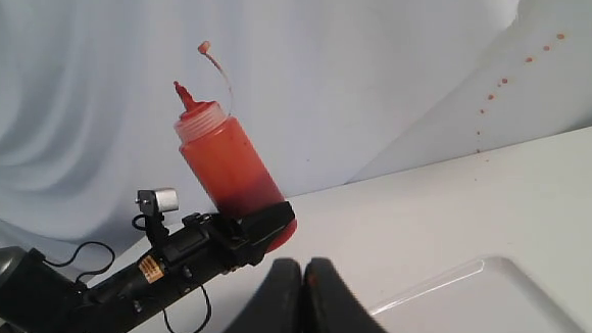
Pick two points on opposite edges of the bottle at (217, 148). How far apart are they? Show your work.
Physical size ≈ 5.8 cm
Opposite edges: (189, 165), (244, 132)
Size in pixels = √((244 - 189)² + (165 - 132)²) = 64 px
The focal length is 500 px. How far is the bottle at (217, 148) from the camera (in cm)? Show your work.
Distance from the camera = focal length · physical size / size in pixels = 500 · 5.8 / 64 = 45.3 cm
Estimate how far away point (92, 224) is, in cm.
124.2
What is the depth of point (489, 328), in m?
0.43
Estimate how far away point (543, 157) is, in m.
0.66
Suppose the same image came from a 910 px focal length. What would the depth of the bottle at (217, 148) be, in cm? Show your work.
Distance from the camera = focal length · physical size / size in pixels = 910 · 5.8 / 64 = 82.5 cm
